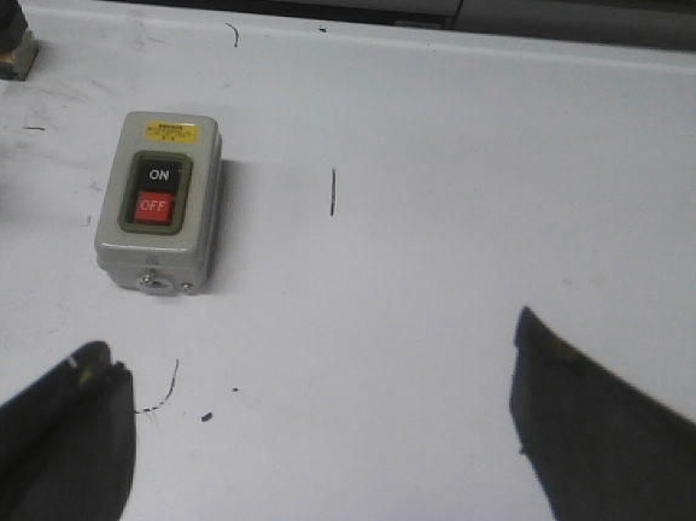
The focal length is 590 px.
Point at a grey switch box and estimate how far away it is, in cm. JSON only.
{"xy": [161, 198], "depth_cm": 32.2}
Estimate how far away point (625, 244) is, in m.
0.391
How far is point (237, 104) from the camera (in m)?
0.431
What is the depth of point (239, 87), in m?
0.439
